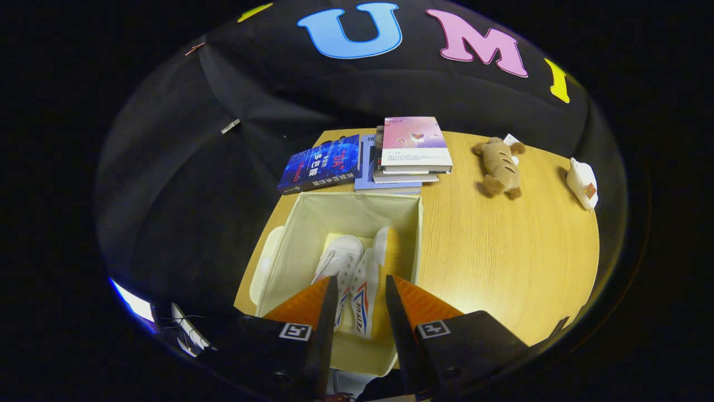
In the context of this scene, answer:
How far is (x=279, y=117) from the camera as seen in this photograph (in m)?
0.692

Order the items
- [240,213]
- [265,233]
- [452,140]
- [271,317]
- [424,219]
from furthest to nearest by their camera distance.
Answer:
[240,213]
[452,140]
[265,233]
[424,219]
[271,317]

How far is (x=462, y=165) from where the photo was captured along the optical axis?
1.515ft

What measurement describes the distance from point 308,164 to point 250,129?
0.514 metres

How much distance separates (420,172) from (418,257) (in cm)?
25.7

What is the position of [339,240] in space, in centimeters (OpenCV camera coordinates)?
(-4.6, 7.4, 36.0)

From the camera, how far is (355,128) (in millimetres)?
723

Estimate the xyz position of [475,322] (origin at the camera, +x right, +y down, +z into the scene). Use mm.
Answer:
(56, 65, 60)

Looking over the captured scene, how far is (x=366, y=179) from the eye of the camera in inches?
17.90

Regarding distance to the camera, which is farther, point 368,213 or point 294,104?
point 294,104

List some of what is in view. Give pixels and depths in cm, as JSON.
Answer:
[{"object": "table", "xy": [502, 251], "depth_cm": 30.4}, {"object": "dark blue book", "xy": [322, 163], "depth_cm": 49.8}, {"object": "cream fabric storage box", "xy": [417, 240], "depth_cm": 21.2}, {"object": "brown plush toy", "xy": [499, 166], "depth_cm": 35.8}]

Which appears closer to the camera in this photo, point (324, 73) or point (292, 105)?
point (324, 73)

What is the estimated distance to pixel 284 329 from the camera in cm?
6.2

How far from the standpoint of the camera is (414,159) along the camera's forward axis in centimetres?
37.9

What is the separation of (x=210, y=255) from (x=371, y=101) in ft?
3.219

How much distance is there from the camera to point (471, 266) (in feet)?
1.027

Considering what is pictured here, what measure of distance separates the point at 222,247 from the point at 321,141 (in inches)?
27.31

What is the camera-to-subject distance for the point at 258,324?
61 mm
